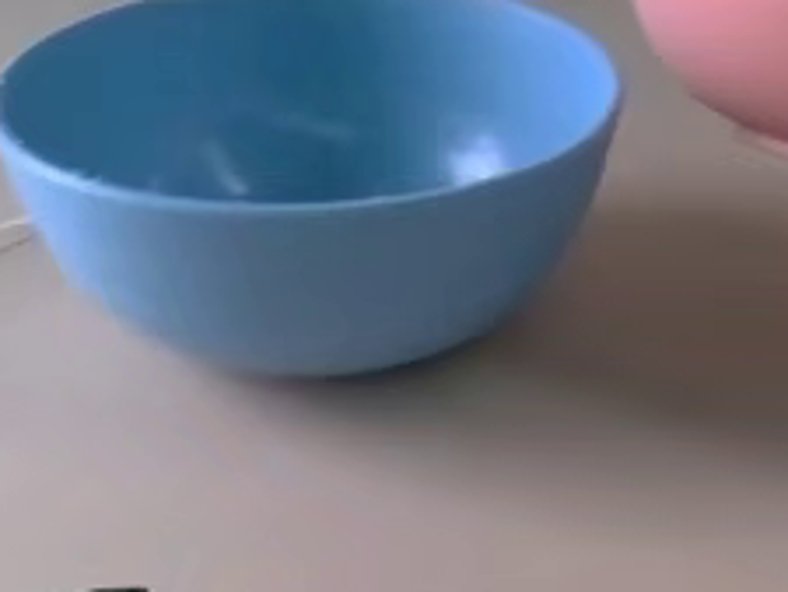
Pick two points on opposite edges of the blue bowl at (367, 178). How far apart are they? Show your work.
Physical size ≈ 12.3 cm
Endpoints: (12, 178), (597, 178)
Size in pixels = 597 - 12 = 585 px
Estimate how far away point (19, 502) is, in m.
0.284
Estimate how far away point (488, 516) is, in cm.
27.7
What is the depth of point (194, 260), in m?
0.279
